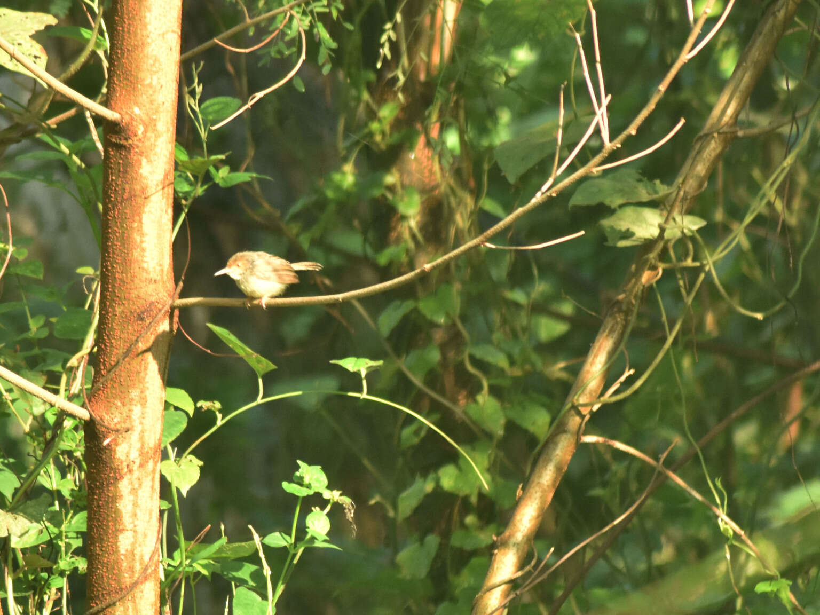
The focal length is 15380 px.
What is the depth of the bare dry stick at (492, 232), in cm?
1135.3
